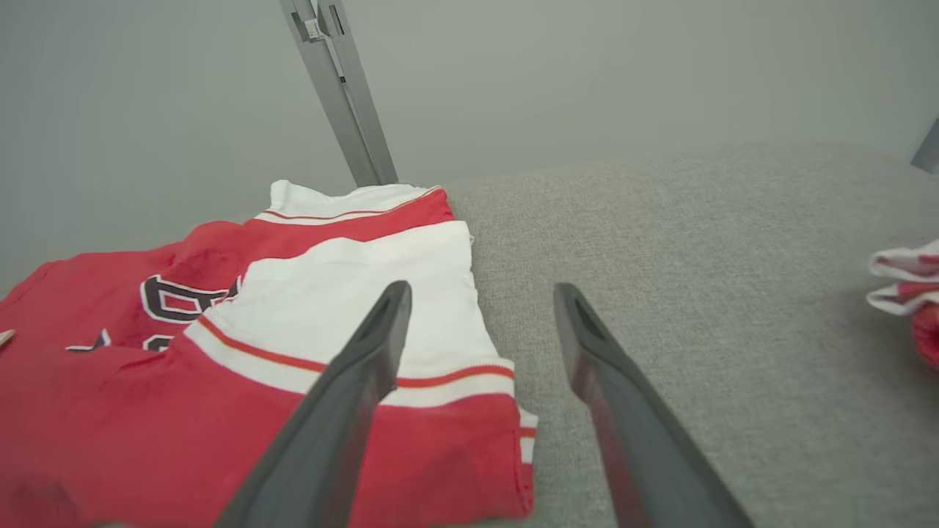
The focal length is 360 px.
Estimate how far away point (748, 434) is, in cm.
12.2
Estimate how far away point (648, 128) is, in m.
0.55
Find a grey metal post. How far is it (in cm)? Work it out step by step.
Location: (337, 88)
Edge pixels: (319, 97), (366, 82)
Span in pixels = √((366 - 319)² + (97 - 82)²) = 49 px
True span ≈ 7.5 cm
Distance = focal length · true span / span in pixels = 360 · 7.5 / 49 = 55.1 cm
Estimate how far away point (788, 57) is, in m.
0.48
